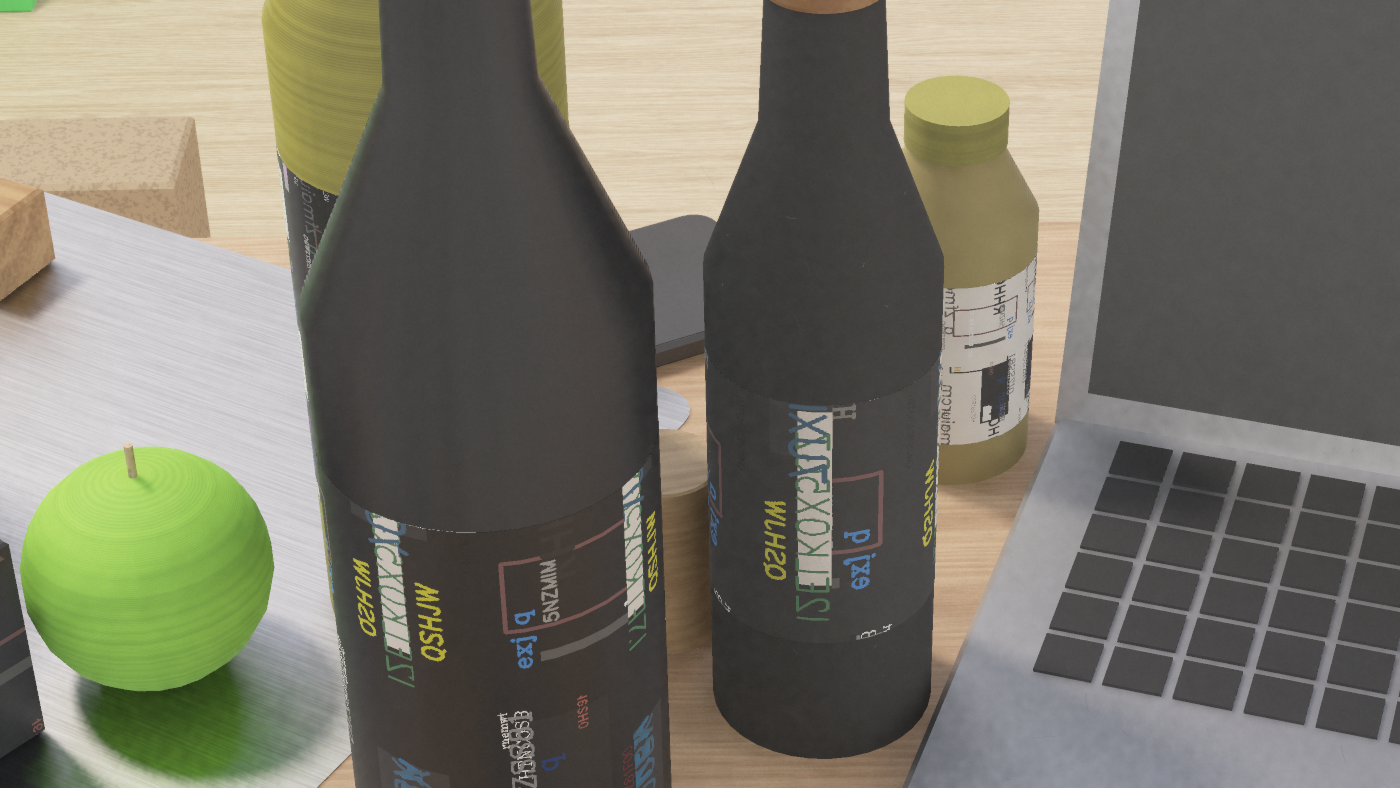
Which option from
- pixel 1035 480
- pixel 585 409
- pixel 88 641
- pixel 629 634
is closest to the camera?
pixel 585 409

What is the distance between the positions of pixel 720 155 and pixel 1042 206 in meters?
0.308

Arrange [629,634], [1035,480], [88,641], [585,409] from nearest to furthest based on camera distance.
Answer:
[585,409], [629,634], [88,641], [1035,480]

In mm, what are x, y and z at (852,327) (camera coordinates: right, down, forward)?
(37, -16, 696)

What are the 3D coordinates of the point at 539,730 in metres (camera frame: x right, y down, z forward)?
(-0.036, 0.075, 0.644)

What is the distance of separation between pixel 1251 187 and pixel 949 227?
0.093m

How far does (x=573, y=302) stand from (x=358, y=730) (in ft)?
0.433

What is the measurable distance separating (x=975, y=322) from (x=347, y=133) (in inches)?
8.44

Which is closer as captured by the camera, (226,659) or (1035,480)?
(226,659)

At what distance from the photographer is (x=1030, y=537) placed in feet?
2.729

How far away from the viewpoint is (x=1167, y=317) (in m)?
0.863

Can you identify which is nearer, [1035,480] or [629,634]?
[629,634]

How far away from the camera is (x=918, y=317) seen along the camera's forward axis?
706 mm

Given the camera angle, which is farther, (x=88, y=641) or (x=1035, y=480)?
(x=1035, y=480)

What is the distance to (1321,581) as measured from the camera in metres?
0.811

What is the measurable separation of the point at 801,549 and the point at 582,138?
2023 millimetres

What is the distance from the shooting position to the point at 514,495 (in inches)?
23.89

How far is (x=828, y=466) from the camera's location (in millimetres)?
719

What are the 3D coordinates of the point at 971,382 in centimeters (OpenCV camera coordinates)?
(8.0, -0.3, 85.3)

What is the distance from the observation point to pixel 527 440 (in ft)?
1.969

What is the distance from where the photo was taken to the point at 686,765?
2.535 feet

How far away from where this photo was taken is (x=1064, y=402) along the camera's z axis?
0.879 metres

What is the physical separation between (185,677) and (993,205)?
0.860 feet
